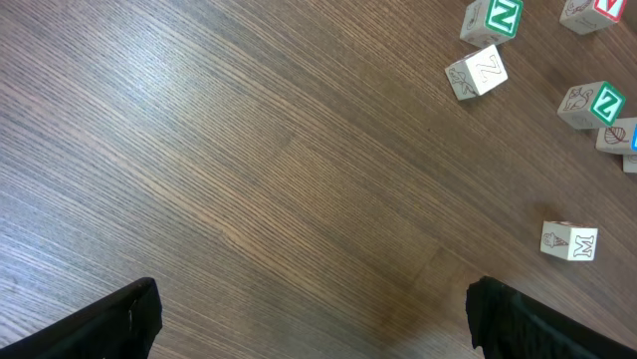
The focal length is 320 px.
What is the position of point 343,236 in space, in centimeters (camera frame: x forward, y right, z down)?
(27.0, 2.0, 4.7)

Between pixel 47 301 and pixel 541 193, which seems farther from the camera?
pixel 541 193

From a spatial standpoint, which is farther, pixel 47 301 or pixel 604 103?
pixel 604 103

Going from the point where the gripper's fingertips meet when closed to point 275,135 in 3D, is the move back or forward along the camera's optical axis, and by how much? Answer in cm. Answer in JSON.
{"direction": "forward", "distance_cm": 15.6}

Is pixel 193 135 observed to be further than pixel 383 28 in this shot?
No

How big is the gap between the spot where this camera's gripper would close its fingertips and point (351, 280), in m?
0.19

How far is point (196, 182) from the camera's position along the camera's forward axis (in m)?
0.24

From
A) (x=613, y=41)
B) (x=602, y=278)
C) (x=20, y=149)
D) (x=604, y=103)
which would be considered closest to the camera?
(x=20, y=149)

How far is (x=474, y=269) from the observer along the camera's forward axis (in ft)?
0.98

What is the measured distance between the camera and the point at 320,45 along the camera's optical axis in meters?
0.25

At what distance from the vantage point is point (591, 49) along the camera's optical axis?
1.003 feet

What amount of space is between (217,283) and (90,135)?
0.14m

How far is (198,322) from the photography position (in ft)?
0.82

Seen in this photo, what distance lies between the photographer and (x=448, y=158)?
0.28 meters

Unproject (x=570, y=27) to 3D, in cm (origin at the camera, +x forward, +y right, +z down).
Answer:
(29.6, 23.3, -14.1)

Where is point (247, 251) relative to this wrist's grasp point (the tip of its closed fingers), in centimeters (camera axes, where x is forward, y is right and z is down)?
(15.9, -5.6, 2.3)

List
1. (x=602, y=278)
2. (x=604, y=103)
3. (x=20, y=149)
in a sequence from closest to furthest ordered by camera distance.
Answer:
(x=20, y=149) < (x=604, y=103) < (x=602, y=278)

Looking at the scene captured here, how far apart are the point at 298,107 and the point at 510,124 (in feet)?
0.64

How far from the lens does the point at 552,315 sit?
2.69 inches

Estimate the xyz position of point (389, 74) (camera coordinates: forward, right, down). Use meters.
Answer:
(0.267, 0.058, -0.087)

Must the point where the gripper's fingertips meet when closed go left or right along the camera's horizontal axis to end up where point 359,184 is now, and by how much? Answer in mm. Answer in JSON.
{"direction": "right", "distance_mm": 34}

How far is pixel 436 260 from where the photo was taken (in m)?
0.29

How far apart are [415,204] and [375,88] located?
0.345ft

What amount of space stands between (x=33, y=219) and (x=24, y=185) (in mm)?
24

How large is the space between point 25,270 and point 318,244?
21.0 centimetres

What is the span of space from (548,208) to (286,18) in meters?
0.30

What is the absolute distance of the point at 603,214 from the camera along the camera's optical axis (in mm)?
326
